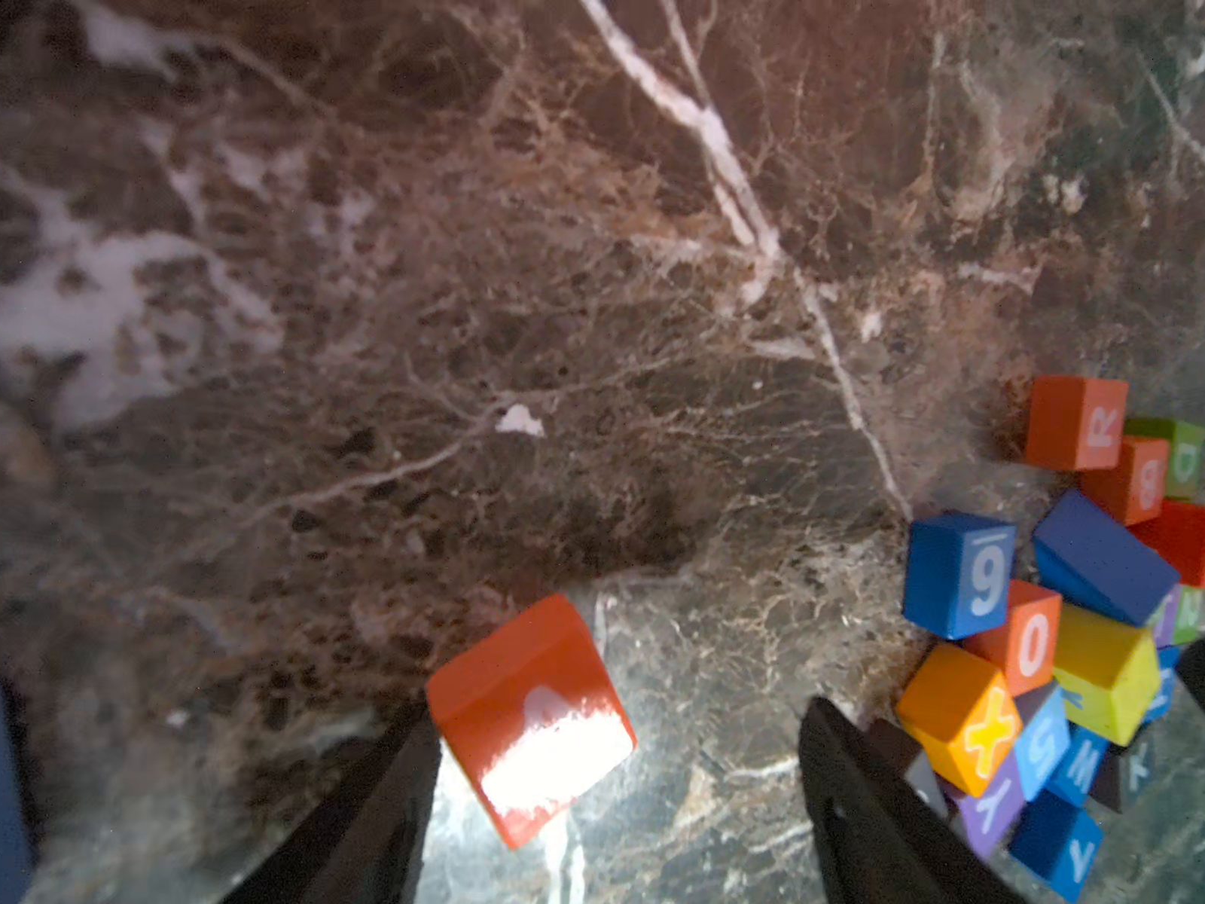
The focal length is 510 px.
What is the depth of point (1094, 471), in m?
0.196
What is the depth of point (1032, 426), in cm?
17.9
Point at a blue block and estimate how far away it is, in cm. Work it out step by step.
Position in the image: (962, 548)
Edge pixels: (908, 571), (1009, 581)
Size in the image = sqrt((1009 - 908)^2 + (581 - 571)^2) = 101 px
Physical size ≈ 3.1 cm
Depth = focal length * physical size / size in the image = 510 * 3.1 / 101 = 15.7 cm
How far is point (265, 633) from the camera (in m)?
0.084
